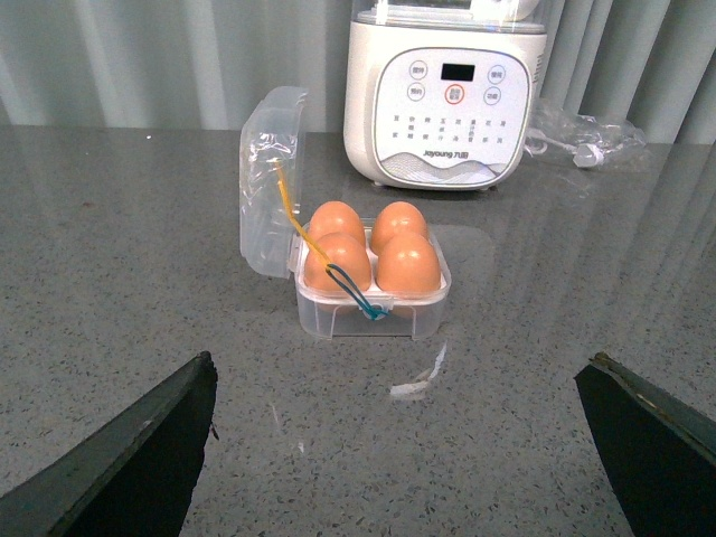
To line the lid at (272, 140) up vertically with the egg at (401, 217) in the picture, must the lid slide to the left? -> No
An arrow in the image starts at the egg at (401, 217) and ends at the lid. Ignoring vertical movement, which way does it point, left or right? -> Left
